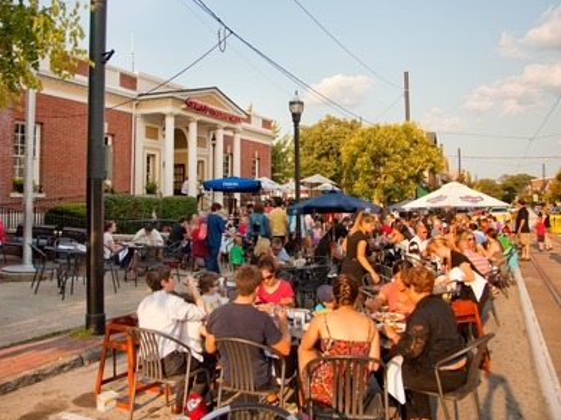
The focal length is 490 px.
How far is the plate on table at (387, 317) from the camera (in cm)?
505.9
